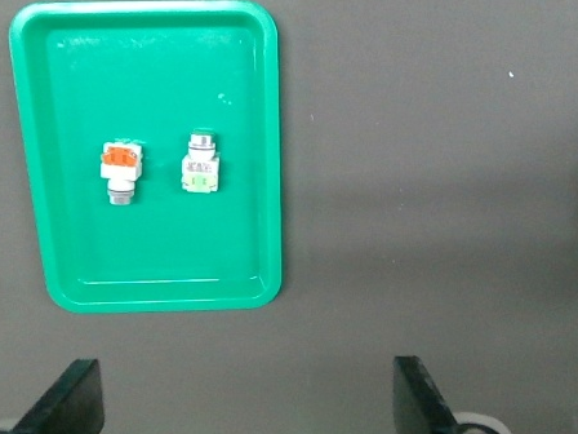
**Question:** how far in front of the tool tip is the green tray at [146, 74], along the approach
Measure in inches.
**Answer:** ~14.9 in

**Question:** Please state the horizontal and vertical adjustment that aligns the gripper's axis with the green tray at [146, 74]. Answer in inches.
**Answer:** left: 5.2 in, up: 6.5 in

